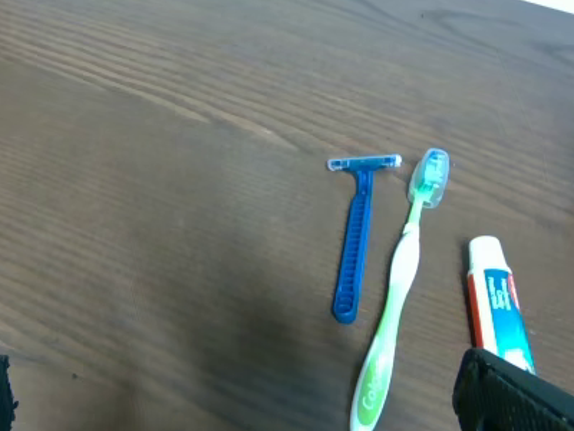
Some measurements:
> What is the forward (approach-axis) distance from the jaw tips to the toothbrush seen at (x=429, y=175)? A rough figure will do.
195 millimetres.
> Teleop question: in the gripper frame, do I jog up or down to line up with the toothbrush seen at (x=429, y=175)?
Down.
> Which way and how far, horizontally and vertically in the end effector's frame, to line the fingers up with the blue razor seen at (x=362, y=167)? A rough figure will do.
Right by 88 millimetres, down by 33 millimetres.
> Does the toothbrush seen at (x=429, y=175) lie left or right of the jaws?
Right.
